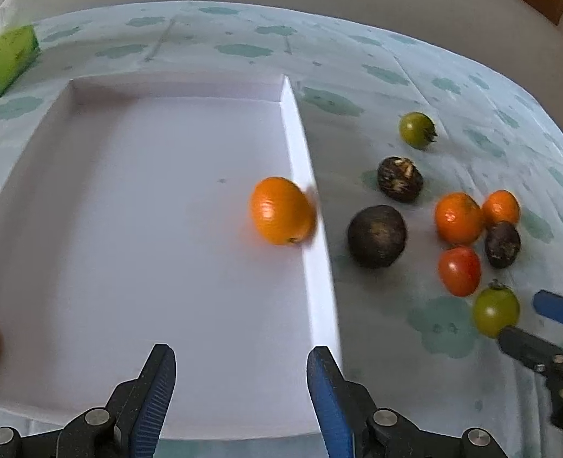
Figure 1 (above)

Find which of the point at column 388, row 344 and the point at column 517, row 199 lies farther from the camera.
point at column 517, row 199
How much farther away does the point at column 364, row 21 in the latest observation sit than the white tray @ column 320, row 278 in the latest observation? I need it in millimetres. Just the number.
531
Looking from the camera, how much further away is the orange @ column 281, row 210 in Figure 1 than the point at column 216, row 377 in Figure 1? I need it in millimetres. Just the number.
31
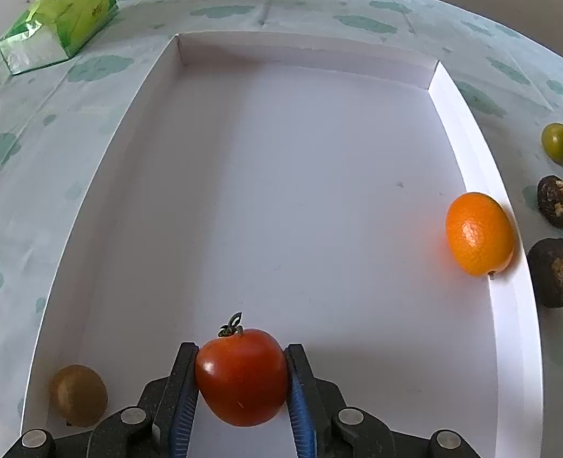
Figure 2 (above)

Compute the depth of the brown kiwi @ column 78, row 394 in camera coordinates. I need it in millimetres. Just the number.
95
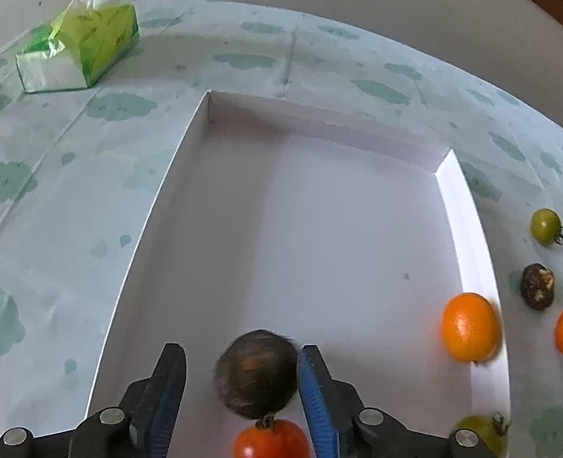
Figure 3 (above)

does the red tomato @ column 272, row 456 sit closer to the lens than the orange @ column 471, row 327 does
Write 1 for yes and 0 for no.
1
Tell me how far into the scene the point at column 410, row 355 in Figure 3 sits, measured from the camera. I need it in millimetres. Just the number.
173
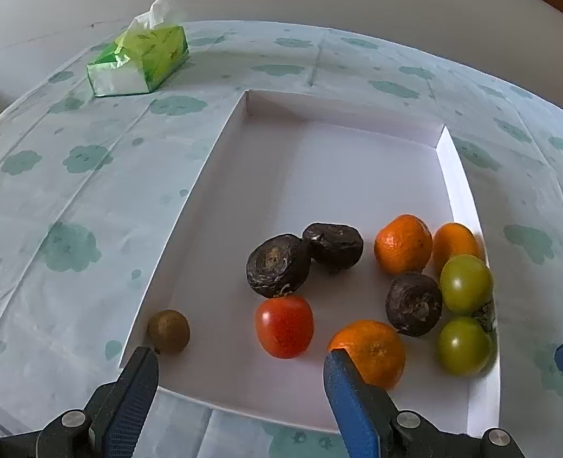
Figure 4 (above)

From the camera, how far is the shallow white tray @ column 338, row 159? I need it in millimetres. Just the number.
295
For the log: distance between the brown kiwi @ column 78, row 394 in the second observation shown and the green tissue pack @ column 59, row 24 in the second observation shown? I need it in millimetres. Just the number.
342
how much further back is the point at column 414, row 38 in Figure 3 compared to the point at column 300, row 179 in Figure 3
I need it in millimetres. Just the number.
415
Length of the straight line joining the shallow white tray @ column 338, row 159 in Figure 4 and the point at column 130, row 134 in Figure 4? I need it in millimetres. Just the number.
216
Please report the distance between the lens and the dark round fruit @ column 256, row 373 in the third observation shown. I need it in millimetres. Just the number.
126
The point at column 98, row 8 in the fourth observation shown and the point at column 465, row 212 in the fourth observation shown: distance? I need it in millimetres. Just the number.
1151
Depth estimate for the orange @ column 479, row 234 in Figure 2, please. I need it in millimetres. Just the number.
134
